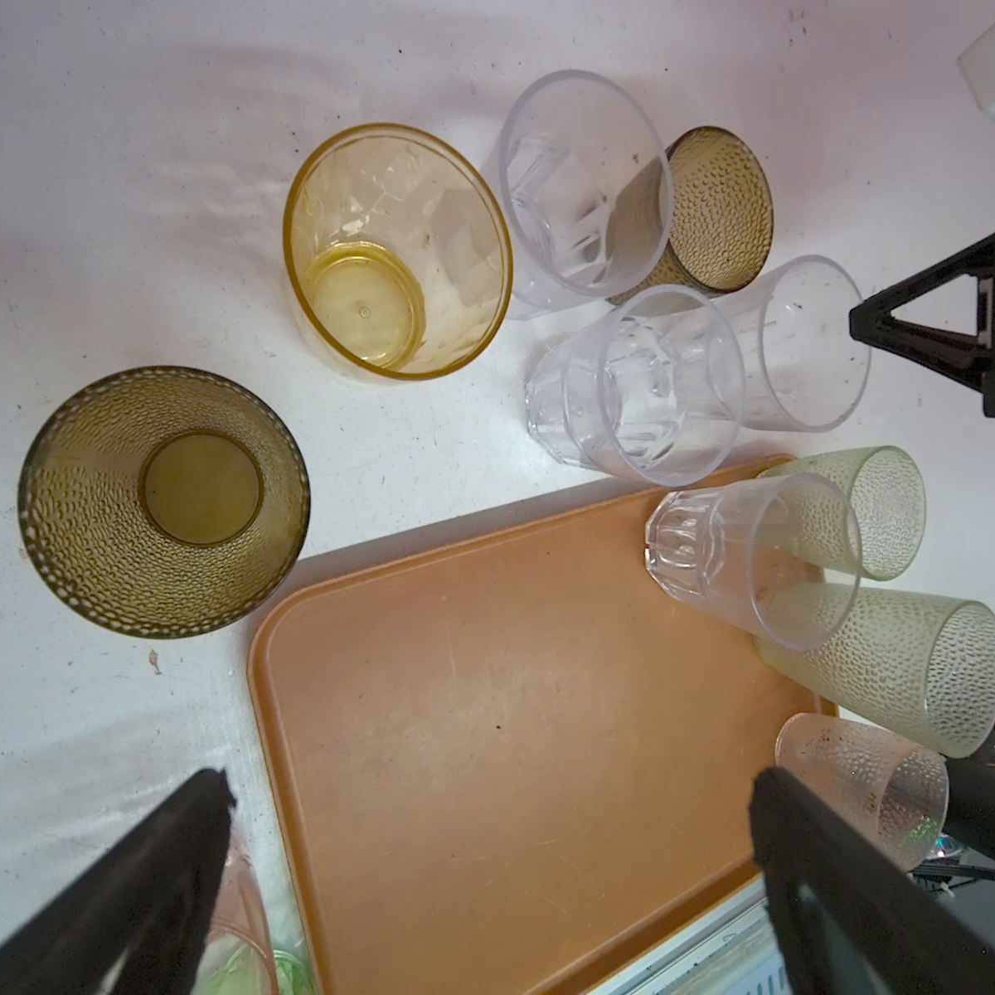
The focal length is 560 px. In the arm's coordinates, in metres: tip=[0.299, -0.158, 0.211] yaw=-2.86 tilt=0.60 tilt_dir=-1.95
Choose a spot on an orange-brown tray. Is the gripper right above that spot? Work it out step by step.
Orange-brown tray: pixel (465, 620)
Where the gripper would land: (326, 598)
Offset right in the picture ≈ 0.074 m
Offset up in the picture ≈ -0.017 m
Picture right, in the arm's axes = (cos(yaw), sin(yaw)) = (cos(-2.86), sin(-2.86)) = (-0.961, -0.278)
Picture up, in the arm's axes = (-sin(yaw), cos(yaw)) = (0.278, -0.961)
Move = offset right · picture right + offset up · picture up = 0.074 · (-0.961, -0.278) + (-0.017) · (0.278, -0.961) = (-0.076, -0.004) m
New position = tip + move = (0.299, -0.158) + (-0.076, -0.004) = (0.223, -0.162) m
Distance to move = √((-0.076)² + (-0.004)²) = 0.076 m
Lined up (within 0.02 m)? 0.076 ≥ 0.02, so no
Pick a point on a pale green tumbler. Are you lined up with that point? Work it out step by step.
Pale green tumbler: pixel (896, 664)
Where the gripper would land: (326, 598)
Offset right in the picture ≈ 0.284 m
Offset up in the picture ≈ -0.038 m
Picture right, in the arm's axes = (cos(yaw), sin(yaw)) = (cos(-2.86), sin(-2.86)) = (-0.961, -0.278)
Picture up, in the arm's axes = (-sin(yaw), cos(yaw)) = (0.278, -0.961)
Move = offset right · picture right + offset up · picture up = 0.284 · (-0.961, -0.278) + (-0.038) · (0.278, -0.961) = (-0.283, -0.042) m
New position = tip + move = (0.299, -0.158) + (-0.283, -0.042) = (0.016, -0.200) m
Distance to move = √((-0.283)² + (-0.042)²) = 0.286 m
Lined up (within 0.02 m)? 0.286 ≥ 0.02, so no
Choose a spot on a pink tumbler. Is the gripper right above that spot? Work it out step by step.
Pink tumbler: pixel (869, 784)
Where the gripper would land: (326, 598)
Offset right in the picture ≈ 0.310 m
Offset up in the picture ≈ -0.118 m
Picture right, in the arm's axes = (cos(yaw), sin(yaw)) = (cos(-2.86), sin(-2.86)) = (-0.961, -0.278)
Picture up, in the arm's axes = (-sin(yaw), cos(yaw)) = (0.278, -0.961)
Move = offset right · picture right + offset up · picture up = 0.310 · (-0.961, -0.278) + (-0.118) · (0.278, -0.961) = (-0.331, 0.027) m
New position = tip + move = (0.299, -0.158) + (-0.331, 0.027) = (-0.032, -0.131) m
Distance to move = √((-0.331)² + 0.027²) = 0.332 m
Lined up (within 0.02 m)? 0.332 ≥ 0.02, so no
